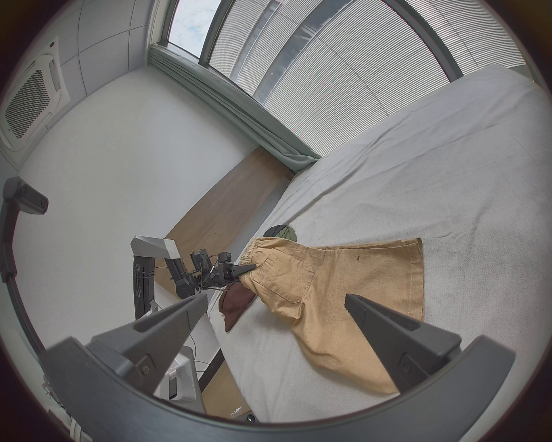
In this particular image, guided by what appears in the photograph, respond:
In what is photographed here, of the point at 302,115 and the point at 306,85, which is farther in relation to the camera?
the point at 302,115

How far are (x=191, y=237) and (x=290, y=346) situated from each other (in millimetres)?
926

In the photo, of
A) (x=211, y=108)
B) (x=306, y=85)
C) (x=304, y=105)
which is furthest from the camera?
(x=211, y=108)

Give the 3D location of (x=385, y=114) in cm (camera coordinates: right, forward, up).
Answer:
(77.8, 76.5, 76.2)

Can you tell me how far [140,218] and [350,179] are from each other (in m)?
1.287

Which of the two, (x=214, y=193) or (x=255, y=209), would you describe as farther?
(x=255, y=209)

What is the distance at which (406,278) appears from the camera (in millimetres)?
185

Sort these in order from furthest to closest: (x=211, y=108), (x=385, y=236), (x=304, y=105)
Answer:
(x=211, y=108) → (x=304, y=105) → (x=385, y=236)

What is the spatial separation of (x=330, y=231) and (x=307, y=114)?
3.552ft

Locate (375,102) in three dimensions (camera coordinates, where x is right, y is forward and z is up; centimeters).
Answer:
(69.7, 74.4, 83.2)

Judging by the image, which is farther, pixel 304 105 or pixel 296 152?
pixel 296 152

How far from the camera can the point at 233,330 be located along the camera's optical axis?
46.5 centimetres

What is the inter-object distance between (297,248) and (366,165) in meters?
0.457

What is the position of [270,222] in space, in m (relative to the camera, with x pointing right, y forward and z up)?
(-0.032, 0.992, -0.006)

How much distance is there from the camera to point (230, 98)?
108.1 cm

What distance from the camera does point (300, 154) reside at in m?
1.279

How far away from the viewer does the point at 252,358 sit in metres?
0.309

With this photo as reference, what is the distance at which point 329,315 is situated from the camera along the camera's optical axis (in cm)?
24.4

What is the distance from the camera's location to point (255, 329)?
391mm

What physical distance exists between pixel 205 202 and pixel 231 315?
808mm

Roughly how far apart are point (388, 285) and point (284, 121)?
1391mm

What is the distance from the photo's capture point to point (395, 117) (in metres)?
0.601

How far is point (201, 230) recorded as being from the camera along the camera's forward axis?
3.229 feet
